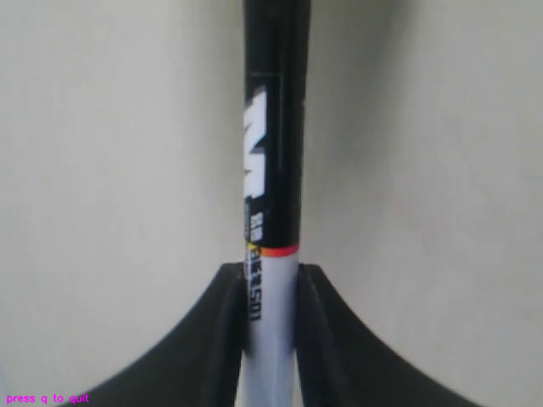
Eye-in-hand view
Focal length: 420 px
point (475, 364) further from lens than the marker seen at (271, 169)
Yes

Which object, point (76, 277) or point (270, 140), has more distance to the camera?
Point (76, 277)

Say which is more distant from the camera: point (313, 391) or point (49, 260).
Point (49, 260)

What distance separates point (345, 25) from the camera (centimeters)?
12.2 centimetres

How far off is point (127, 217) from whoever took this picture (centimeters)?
20.9 centimetres

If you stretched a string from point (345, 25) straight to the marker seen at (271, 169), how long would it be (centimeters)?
5.9 centimetres

